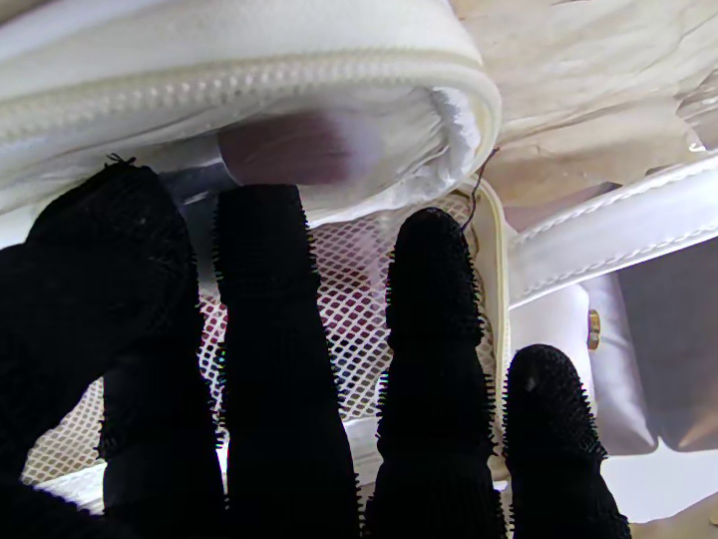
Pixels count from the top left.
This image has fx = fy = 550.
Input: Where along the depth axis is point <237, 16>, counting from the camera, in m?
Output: 0.061 m
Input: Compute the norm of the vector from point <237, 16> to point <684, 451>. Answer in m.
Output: 0.484 m
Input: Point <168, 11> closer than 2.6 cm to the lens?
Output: no
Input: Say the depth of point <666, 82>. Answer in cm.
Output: 15.7 cm
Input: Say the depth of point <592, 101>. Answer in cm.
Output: 15.5 cm
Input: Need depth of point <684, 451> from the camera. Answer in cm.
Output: 43.4 cm
